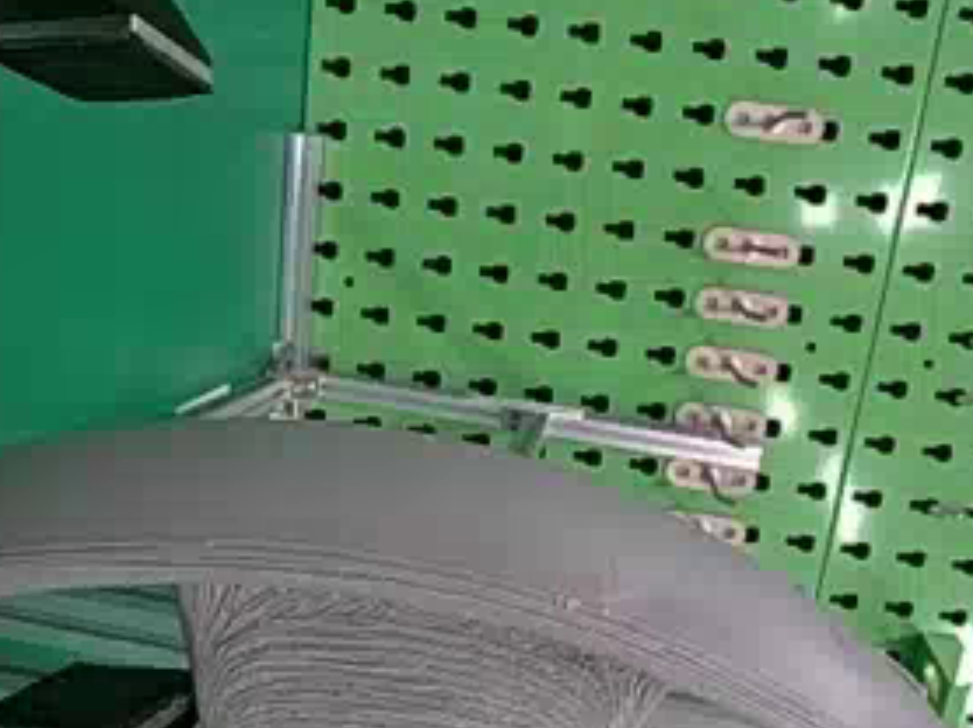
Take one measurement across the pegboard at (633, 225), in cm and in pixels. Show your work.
Actual size ≈ 47.1 cm
Edges: (329, 161), (884, 278)
Size in the image = √((884 − 329)² + (278 − 161)²) = 567 px
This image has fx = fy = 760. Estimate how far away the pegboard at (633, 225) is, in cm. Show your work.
Distance from the camera = focal length × actual size ÷ size in the image = 760 × 47.1 ÷ 567 = 63.1 cm
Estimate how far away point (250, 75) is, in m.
0.543
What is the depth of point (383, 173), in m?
0.630
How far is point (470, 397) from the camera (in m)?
0.650
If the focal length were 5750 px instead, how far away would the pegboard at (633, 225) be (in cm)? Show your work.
Distance from the camera = focal length × actual size ÷ size in the image = 5750 × 47.1 ÷ 567 = 477.6 cm
